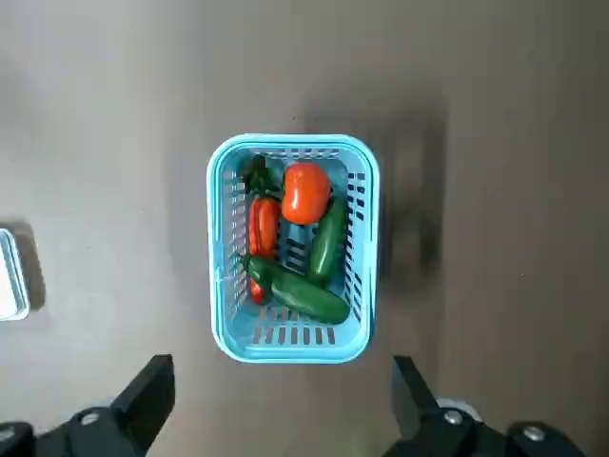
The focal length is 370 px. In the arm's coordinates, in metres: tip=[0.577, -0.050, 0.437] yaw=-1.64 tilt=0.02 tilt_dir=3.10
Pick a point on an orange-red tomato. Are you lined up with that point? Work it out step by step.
Orange-red tomato: pixel (304, 193)
Going straight down, the gripper lands at: (301, 227)
Error right in the picture ≈ 0.007 m
Error up in the picture ≈ 0.057 m
Picture right, in the arm's axes = (cos(yaw), sin(yaw)) = (cos(-1.64), sin(-1.64)) = (-0.069, -0.998)
Picture up, in the arm's axes = (-sin(yaw), cos(yaw)) = (0.998, -0.069)
Move = error right × picture right + error up × picture up = 0.007 × (-0.069, -0.998) + 0.057 × (0.998, -0.069) = (0.056, -0.011) m
Target = tip + move = (0.577, -0.050) + (0.056, -0.011) = (0.633, -0.061) m
Distance to move = √(0.056² + (-0.011)²) = 0.057 m
Lined up (within 0.02 m)? 0.057 ≥ 0.02, so no
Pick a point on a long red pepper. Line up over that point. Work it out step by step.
Long red pepper: pixel (264, 228)
Going straight down, the gripper lands at: (301, 227)
Error right in the picture ≈ -0.053 m
Error up in the picture ≈ 0.005 m
Picture right, in the arm's axes = (cos(yaw), sin(yaw)) = (cos(-1.64), sin(-1.64)) = (-0.069, -0.998)
Picture up, in the arm's axes = (-sin(yaw), cos(yaw)) = (0.998, -0.069)
Move = error right × picture right + error up × picture up = -0.053 × (-0.069, -0.998) + 0.005 × (0.998, -0.069) = (0.009, 0.053) m
Target = tip + move = (0.577, -0.050) + (0.009, 0.053) = (0.586, 0.003) m
Distance to move = √(0.009² + 0.053²) = 0.054 m
Already lined up (within 0.02 m)? 0.054 ≥ 0.02, so no
